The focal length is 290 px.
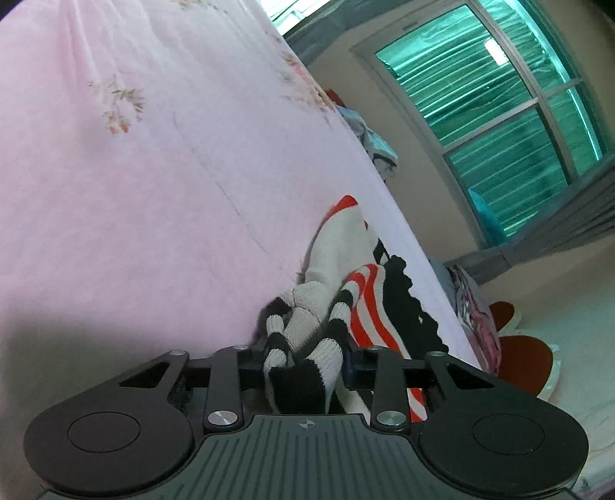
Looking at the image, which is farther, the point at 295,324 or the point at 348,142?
the point at 348,142

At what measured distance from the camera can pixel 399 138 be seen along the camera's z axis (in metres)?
1.59

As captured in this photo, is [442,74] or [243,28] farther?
[442,74]

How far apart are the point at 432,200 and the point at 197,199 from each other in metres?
1.82

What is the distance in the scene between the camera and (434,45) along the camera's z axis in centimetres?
132.8

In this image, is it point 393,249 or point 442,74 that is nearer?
point 393,249

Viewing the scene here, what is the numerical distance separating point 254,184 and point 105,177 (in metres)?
0.09

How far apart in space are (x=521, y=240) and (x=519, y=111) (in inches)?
34.10

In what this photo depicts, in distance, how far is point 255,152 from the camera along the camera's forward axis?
18.8cm

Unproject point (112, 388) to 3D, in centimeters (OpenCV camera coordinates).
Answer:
(-5.5, 3.5, 6.1)

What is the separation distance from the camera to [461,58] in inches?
51.54

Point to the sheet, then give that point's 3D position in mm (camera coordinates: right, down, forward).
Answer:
(153, 192), at (-70, -33, 112)

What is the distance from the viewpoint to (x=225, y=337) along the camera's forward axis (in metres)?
0.12

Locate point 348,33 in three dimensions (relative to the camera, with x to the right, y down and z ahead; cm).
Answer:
(24.4, -146.1, 135.7)

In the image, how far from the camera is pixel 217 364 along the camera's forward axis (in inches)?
3.37

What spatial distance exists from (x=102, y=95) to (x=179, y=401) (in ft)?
0.47

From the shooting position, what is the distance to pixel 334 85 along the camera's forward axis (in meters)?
1.54

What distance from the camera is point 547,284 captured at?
1.58 meters

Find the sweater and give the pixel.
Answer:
(368, 303)
